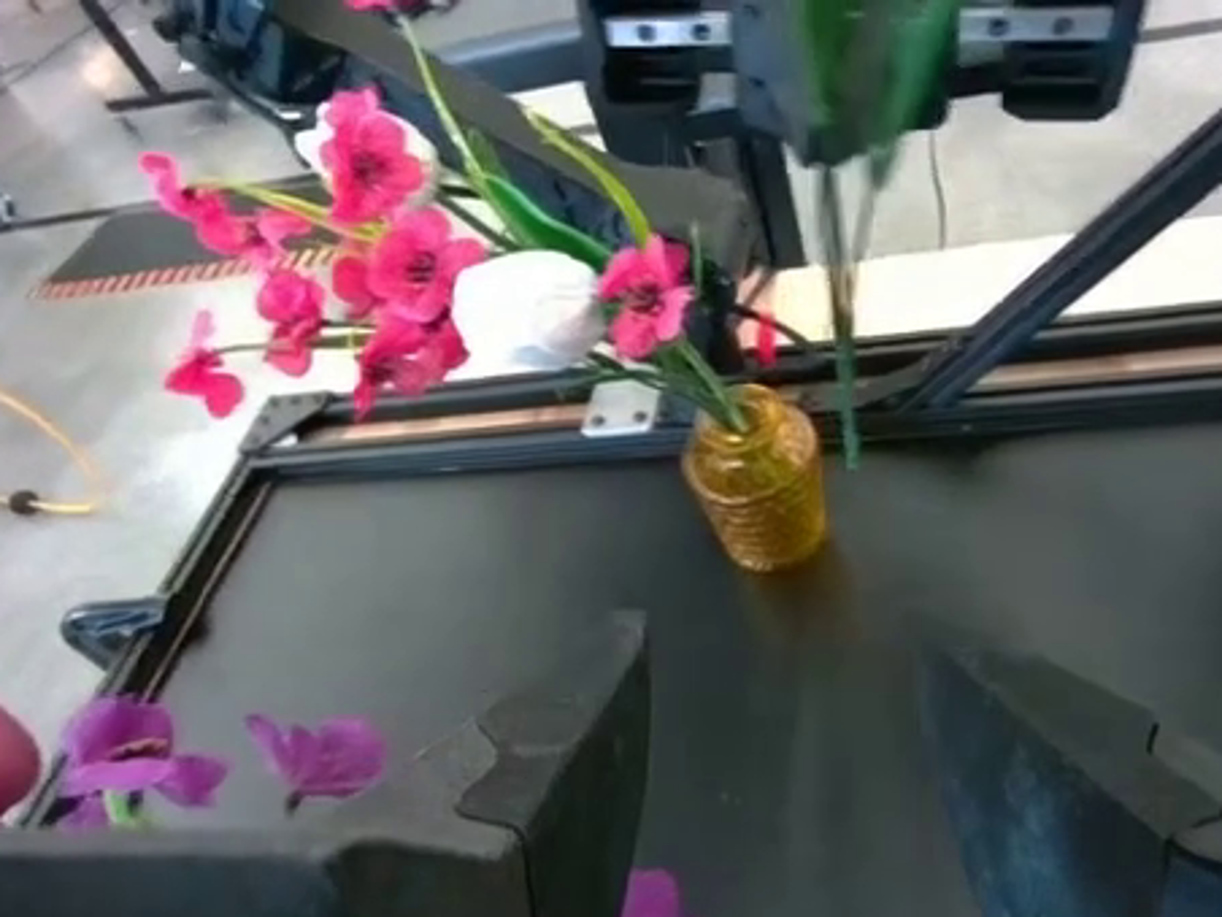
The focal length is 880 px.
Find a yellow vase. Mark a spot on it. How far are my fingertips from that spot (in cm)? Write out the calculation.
Where the fingertips would meet: at (789, 648), depth ≈ 11.0 cm
Yellow vase: at (750, 469), depth ≈ 46.2 cm
Forward = object depth − fingertip depth = 46.2 − 11.0 = 35.2 cm
Right of the fingertips ≈ 1.2 cm
Down from the fingertips ≈ -3.3 cm
Total distance = √(forward² + right² + down²) = √(35.2² + 1.2² + (-3.3)²) = 35.4 cm
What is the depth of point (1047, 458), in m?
0.512
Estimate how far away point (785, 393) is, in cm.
59.0
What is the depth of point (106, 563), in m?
2.143
